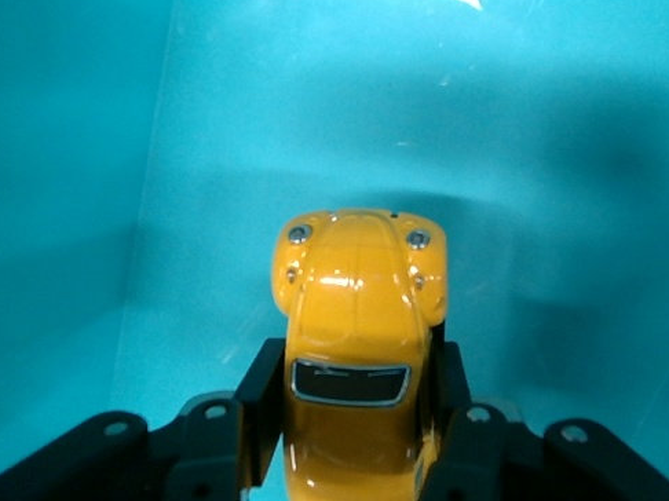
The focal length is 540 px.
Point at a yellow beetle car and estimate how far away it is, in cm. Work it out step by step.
Position in the image: (359, 274)
Edge pixels: (285, 360), (427, 360)
Size in pixels = 427 − 285 = 142 px
True size ≈ 3.6 cm
Distance from the camera = focal length × true size ÷ size in pixels = 540 × 3.6 ÷ 142 = 13.7 cm
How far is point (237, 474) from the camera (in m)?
0.089
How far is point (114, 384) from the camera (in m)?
0.234
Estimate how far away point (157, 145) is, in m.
0.206
